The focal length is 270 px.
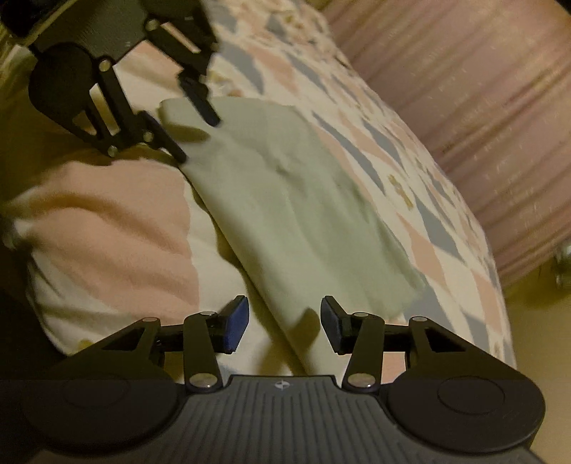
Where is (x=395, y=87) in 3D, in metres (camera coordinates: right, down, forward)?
(0.787, -1.105, 1.539)

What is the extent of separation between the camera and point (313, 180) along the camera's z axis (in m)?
0.249

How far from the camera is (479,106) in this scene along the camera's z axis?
1.262m

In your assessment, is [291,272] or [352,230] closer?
[291,272]

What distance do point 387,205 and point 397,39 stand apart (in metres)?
1.806

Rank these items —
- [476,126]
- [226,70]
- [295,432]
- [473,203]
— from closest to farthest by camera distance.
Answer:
1. [295,432]
2. [226,70]
3. [476,126]
4. [473,203]

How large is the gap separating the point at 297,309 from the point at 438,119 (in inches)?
74.84

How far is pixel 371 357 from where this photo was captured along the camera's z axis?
0.067 metres

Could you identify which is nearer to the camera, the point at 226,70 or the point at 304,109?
the point at 226,70

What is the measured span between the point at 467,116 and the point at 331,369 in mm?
1938

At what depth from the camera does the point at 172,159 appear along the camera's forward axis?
0.187 m

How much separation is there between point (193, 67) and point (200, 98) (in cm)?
3.0

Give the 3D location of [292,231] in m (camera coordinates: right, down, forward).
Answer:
(0.006, -0.009, 0.201)

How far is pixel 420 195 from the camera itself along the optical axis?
56.7 cm

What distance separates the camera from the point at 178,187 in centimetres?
17.7

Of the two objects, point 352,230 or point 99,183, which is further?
point 352,230

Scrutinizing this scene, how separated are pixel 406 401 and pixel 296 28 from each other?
3.404 feet

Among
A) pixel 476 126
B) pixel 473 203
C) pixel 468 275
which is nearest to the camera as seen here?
pixel 468 275

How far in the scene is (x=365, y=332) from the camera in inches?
3.23

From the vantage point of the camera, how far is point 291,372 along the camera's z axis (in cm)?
15.6

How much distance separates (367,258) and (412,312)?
119mm

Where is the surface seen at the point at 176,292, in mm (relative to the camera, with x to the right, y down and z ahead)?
(-60, 28, 138)

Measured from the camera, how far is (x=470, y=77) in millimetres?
1207
